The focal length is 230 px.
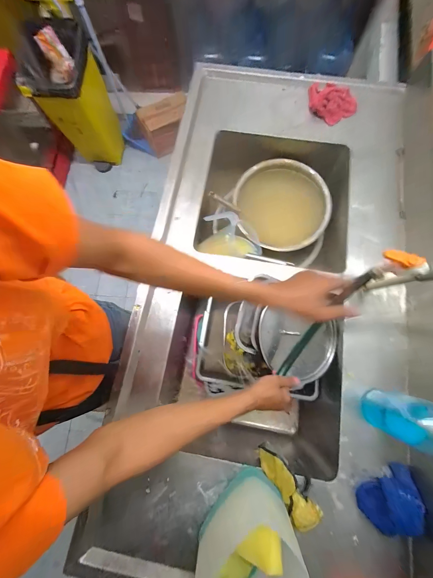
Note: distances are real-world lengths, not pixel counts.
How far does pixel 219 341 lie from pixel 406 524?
0.554 meters

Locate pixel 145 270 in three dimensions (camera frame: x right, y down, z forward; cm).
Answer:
(-10.3, -2.6, 33.4)

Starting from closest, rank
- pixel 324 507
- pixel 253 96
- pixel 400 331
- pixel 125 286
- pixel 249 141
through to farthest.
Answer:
pixel 324 507 → pixel 400 331 → pixel 249 141 → pixel 253 96 → pixel 125 286

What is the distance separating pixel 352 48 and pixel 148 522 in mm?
2711

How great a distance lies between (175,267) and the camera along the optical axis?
0.339m

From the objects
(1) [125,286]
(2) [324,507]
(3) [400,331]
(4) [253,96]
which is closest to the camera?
(2) [324,507]

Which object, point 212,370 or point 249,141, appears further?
point 249,141

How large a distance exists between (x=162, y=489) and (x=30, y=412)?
1.298 feet

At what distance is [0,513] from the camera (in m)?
0.197

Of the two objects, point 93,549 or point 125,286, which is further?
point 125,286

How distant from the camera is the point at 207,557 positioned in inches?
16.18

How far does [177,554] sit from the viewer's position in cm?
49.3

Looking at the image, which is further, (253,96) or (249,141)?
(253,96)

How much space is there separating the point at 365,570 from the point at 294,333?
0.502 meters

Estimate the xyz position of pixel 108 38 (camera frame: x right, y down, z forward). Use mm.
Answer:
(-715, -1653, 1517)

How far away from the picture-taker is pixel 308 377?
0.609 metres

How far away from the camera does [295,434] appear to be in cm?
78.4

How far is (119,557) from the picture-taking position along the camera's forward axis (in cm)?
50.3

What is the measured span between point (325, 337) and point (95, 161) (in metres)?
2.027

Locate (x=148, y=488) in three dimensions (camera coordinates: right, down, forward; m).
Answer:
(-0.159, 0.471, 0.542)

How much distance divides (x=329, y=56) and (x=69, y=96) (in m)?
1.785

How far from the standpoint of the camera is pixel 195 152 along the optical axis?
0.700 m

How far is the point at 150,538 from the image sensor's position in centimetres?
50.9
